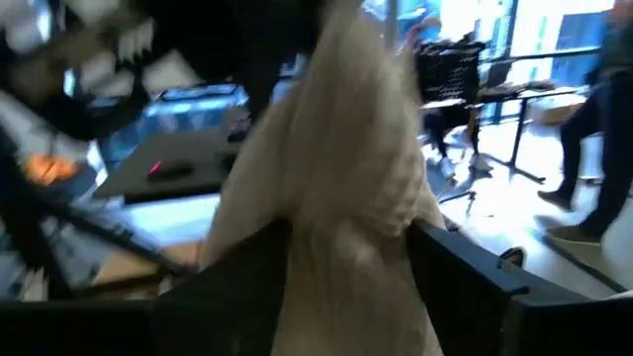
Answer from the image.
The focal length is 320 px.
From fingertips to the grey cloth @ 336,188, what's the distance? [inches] 0.9
